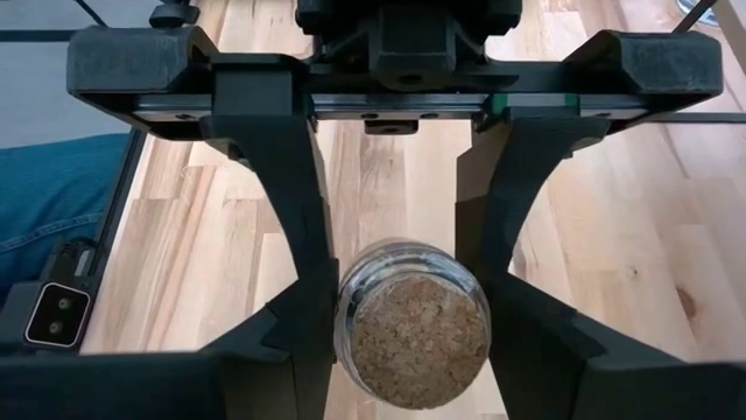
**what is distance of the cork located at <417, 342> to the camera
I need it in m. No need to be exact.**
0.08 m, roughly.

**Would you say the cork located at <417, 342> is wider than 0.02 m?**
Yes.

